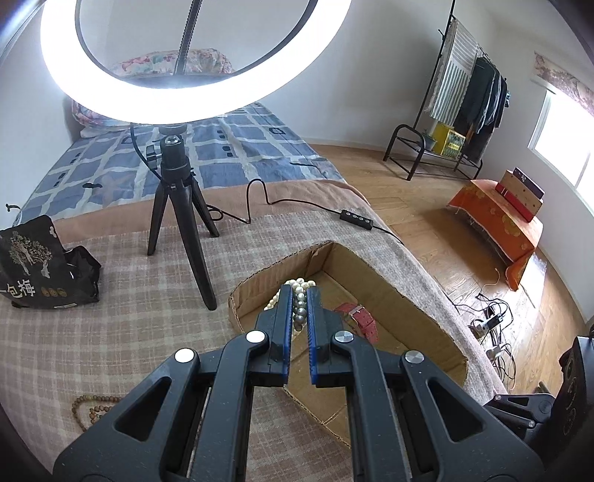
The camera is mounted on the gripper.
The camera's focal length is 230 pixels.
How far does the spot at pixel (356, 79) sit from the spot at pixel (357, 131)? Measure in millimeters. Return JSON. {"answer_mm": 464}
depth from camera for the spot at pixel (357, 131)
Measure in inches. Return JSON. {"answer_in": 69.6}
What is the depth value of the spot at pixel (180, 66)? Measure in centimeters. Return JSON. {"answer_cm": 12.6}
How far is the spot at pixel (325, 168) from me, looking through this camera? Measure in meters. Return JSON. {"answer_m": 0.653}
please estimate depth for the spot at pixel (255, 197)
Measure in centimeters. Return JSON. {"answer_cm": 44.9}
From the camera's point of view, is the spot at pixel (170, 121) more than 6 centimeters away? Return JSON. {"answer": true}
